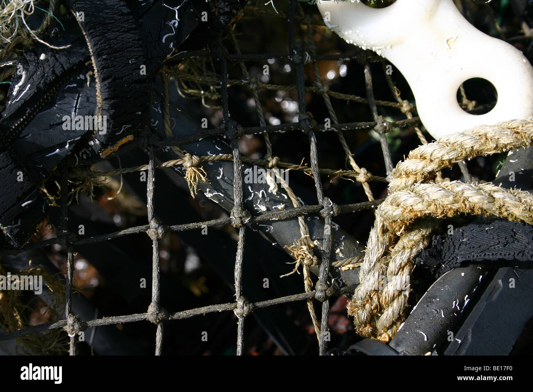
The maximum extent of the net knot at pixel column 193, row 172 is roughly 2.3 centimetres.
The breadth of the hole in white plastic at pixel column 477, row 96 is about 2.6 centimetres.
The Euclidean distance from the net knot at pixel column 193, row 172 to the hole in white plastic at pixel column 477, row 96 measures 21.5 centimetres.
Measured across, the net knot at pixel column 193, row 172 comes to 1.1 centimetres.
